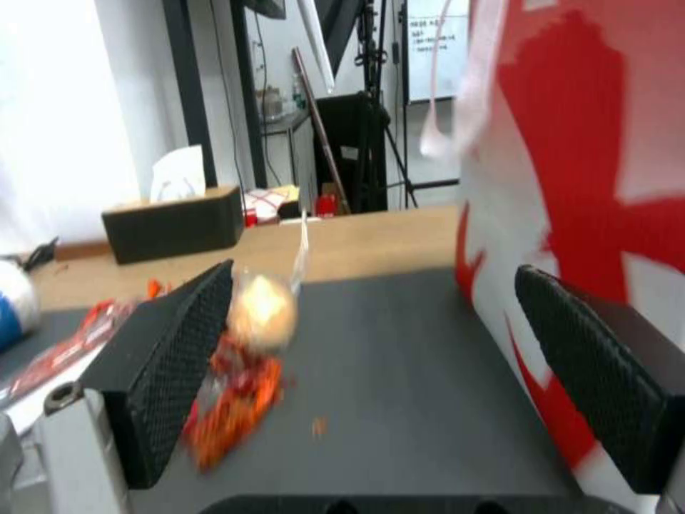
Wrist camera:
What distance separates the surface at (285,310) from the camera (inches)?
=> Approximately 15.4 in.
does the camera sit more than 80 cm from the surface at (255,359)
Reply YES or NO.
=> NO
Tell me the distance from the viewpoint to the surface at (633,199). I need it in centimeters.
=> I'd estimate 16.0 cm.
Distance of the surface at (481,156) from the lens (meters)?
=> About 0.300 m from the camera.
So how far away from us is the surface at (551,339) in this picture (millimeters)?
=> Somewhere near 103 mm.
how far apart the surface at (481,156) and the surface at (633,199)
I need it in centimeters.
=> approx 14.8 cm
